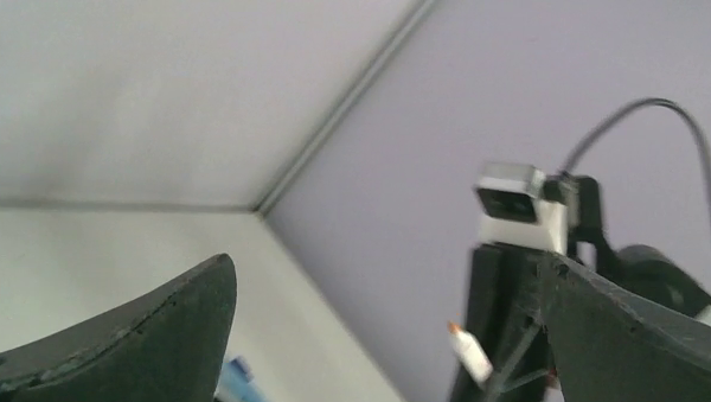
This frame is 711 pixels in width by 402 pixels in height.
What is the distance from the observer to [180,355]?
0.365ft

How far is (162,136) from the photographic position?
2.387 feet

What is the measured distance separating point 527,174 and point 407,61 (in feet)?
2.056

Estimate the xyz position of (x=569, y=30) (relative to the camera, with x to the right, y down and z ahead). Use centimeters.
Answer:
(33.3, -26.6, 76.8)

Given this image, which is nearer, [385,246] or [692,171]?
[692,171]

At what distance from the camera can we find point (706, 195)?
26.64 inches

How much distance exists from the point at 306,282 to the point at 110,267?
0.349 meters

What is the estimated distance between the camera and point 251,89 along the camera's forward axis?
77.6 centimetres

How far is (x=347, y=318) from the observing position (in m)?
0.939

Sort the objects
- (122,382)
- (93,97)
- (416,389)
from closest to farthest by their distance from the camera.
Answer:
(122,382) < (93,97) < (416,389)

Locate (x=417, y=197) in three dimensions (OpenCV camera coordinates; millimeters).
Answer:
(110, -6, 885)

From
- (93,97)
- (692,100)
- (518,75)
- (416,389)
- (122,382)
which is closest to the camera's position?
(122,382)

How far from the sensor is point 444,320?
2.803 feet

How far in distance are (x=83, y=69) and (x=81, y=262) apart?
221mm

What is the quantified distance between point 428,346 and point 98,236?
0.533 metres

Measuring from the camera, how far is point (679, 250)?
2.259 ft

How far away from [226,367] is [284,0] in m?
0.475

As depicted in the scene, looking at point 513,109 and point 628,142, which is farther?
point 513,109

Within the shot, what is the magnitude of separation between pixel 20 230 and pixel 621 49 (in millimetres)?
826

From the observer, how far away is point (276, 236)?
1.021 metres

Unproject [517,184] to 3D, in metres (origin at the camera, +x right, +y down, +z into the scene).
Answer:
(0.103, -0.011, 0.318)

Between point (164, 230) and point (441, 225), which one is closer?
point (164, 230)

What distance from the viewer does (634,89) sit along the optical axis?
0.721 meters
